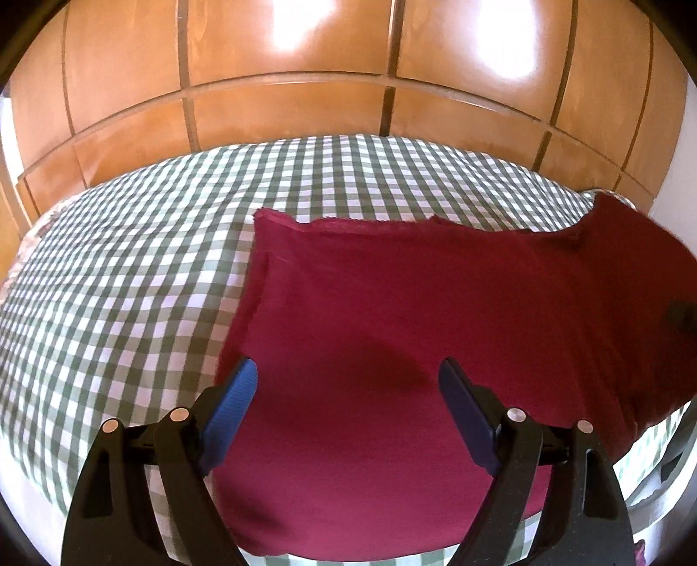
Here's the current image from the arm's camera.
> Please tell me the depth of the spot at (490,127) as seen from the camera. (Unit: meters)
roughly 0.435 m
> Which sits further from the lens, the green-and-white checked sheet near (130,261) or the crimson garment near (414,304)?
the green-and-white checked sheet
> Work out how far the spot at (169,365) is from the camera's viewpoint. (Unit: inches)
roughly 6.4 in
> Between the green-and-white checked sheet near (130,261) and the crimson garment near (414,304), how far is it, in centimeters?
roughly 30.1 cm
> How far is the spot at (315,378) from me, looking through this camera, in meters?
roughly 0.151 m
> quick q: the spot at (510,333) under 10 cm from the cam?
no
